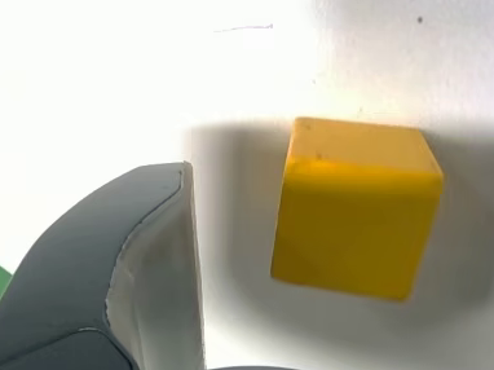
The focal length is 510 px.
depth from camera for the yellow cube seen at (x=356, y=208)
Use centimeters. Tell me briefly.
The camera is separated from the yellow cube seen at (x=356, y=208) by 13.6 cm.

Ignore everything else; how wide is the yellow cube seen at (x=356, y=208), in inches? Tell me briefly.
The true width of the yellow cube seen at (x=356, y=208) is 1.6 in.

